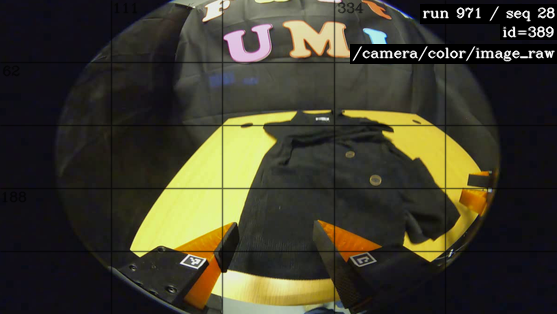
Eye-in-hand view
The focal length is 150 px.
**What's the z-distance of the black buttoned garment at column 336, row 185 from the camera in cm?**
approx. 23.8 cm

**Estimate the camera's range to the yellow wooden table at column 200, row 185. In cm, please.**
approx. 28.5 cm

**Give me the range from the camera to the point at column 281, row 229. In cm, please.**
approx. 18.1 cm

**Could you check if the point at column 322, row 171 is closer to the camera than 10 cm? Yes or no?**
no

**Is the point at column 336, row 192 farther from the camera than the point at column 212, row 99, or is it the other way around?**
the point at column 212, row 99

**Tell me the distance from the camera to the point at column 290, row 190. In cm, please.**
approx. 24.3 cm

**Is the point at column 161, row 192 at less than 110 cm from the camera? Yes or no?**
yes

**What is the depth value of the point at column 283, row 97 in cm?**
approx. 76.4 cm

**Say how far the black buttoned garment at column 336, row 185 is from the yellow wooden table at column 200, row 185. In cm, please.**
approx. 27.4 cm

